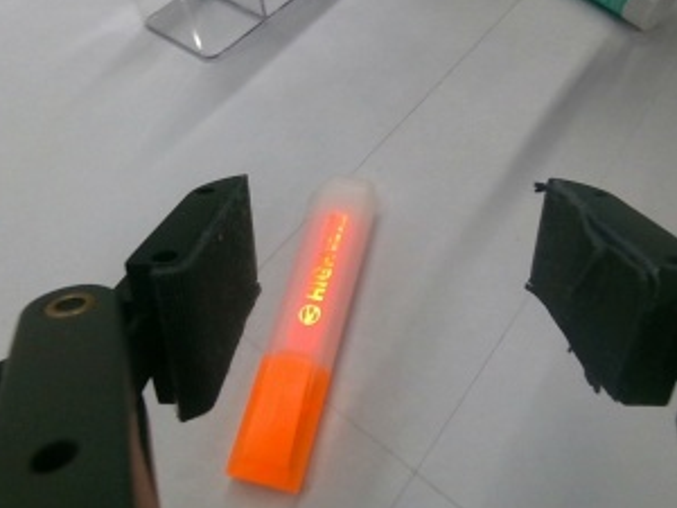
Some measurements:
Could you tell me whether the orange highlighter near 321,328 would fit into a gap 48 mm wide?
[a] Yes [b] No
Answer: a
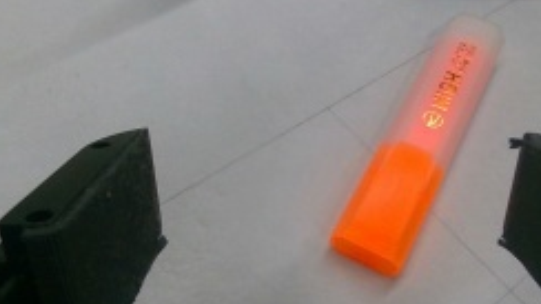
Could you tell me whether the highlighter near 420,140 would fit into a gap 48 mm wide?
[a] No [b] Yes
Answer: b
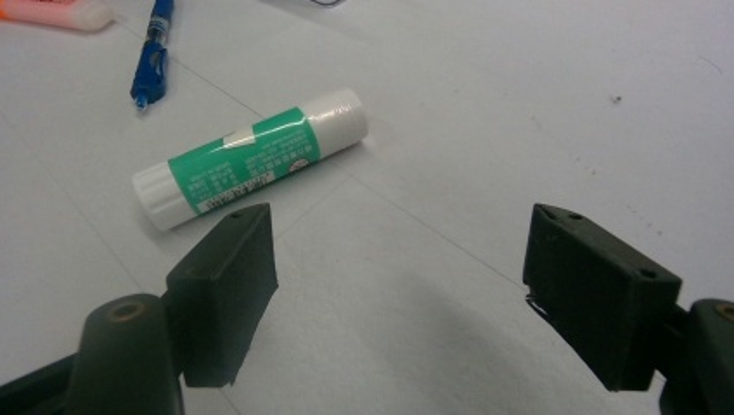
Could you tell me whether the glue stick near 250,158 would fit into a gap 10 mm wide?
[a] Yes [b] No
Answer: b
